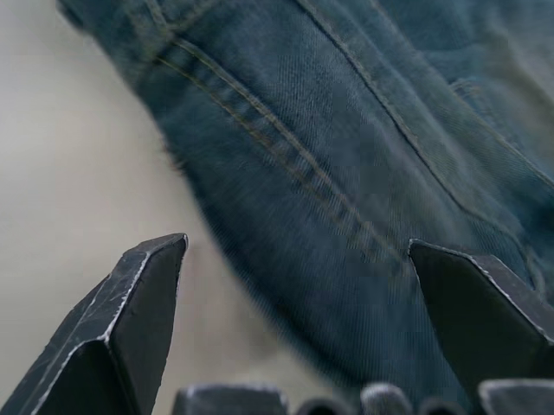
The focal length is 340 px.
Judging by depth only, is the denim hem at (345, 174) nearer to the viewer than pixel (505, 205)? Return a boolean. true
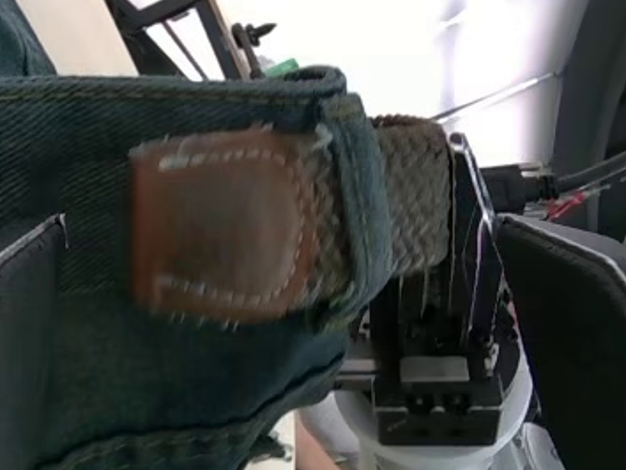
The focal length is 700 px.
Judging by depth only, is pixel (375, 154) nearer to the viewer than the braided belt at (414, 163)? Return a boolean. true
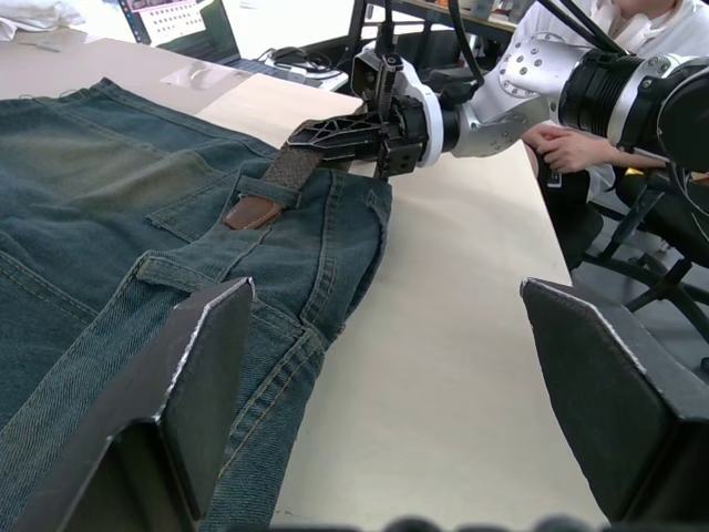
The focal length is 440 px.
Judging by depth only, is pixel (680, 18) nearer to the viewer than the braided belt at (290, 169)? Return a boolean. false
